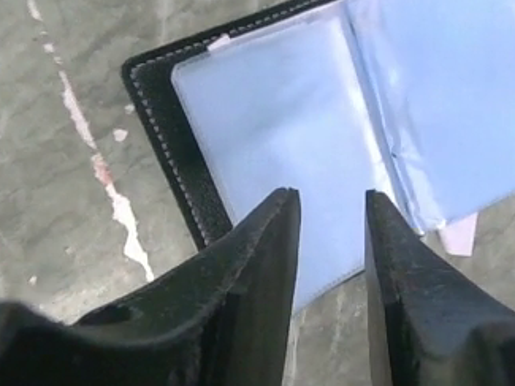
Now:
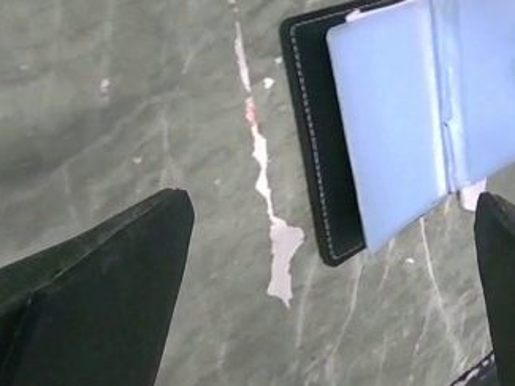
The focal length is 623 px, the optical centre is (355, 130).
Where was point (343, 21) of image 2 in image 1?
[202, 52]
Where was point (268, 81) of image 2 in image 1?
[119, 133]
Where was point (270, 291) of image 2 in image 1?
hidden
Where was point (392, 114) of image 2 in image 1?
[303, 153]
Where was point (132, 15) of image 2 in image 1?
out of view
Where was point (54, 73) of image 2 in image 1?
out of view
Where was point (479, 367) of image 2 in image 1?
out of view
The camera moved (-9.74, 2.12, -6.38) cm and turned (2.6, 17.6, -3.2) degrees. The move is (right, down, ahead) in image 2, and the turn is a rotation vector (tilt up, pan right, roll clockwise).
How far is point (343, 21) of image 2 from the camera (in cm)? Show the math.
Same point in image 1: (202, 52)
Lens distortion: small
With the camera's turn undone = (202, 52) rotated by (-2.6, -17.6, 3.2) degrees = (-19, 57)
Shift in x = -19 − 343 = -362 px
Pixels from centre = -19 − 355 = -374 px
Depth = (focal length × move right − pixels from centre × move ahead) / shift = (623 × (-9.74) − (-374) × (-6.38)) / (-362) = (-6068.02 − 2386.12) / (-362) = -8454.14 / (-362) = 23.4 cm
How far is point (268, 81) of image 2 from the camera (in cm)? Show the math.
Same point in image 1: (119, 133)
Lens distortion: small
With the camera's turn undone = (119, 133) rotated by (-2.6, -17.6, 3.2) degrees = (-139, 143)
Shift in x = -139 − 268 = -407 px
Pixels from centre = -139 − 355 = -494 px
Depth = (focal length × move right − pixels from centre × move ahead) / shift = (623 × (-9.74) − (-494) × (-6.38)) / (-407) = (-6068.02 − 3151.72) / (-407) = -9219.74 / (-407) = 22.7 cm
